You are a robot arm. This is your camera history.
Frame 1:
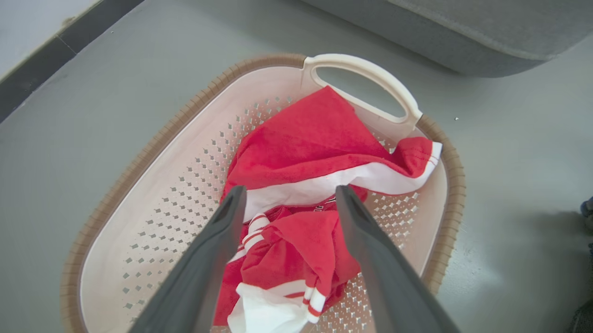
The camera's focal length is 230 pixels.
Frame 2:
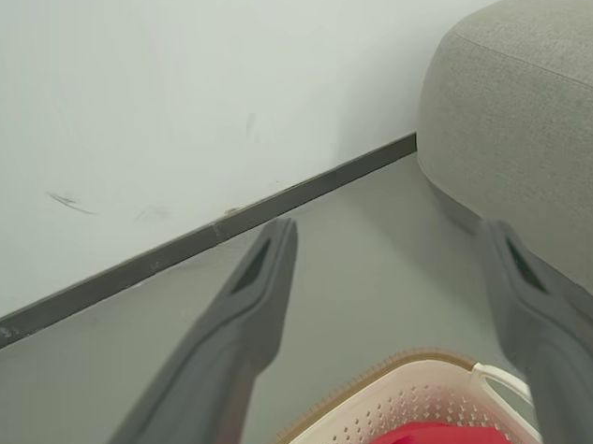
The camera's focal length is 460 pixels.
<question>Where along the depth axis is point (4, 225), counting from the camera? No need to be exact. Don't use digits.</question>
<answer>sixty-nine centimetres</answer>
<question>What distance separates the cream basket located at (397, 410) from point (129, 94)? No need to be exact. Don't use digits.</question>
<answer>fifty-three centimetres</answer>
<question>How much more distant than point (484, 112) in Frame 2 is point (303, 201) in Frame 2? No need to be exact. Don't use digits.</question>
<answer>thirty-six centimetres</answer>
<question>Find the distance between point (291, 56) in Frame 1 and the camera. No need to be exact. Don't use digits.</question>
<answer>twenty-two centimetres</answer>
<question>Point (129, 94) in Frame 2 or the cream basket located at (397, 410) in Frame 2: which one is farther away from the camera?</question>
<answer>point (129, 94) in Frame 2</answer>
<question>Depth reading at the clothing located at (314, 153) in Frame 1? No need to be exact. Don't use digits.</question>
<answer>twenty-two centimetres</answer>
